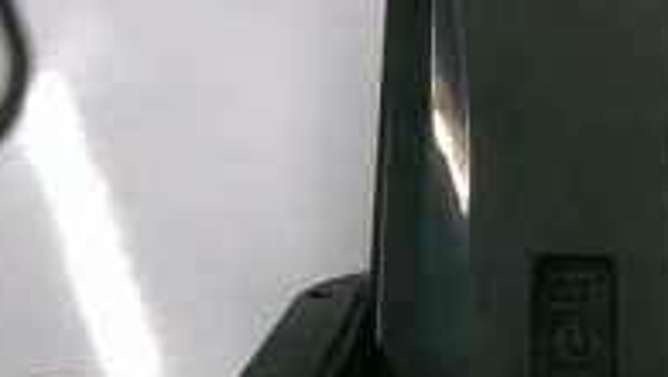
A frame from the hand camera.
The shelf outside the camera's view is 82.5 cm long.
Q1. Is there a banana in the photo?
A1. No, there isn't.

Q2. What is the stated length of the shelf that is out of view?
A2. 82.5 cm

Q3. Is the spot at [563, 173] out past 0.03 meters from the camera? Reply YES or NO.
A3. YES

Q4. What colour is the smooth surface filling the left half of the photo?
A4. The surface is light grey.

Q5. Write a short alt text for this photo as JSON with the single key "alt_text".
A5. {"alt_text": "Close-up of a dark object with embossed lettering beside a pale, shiny surface with a bright streak of reflected light"}

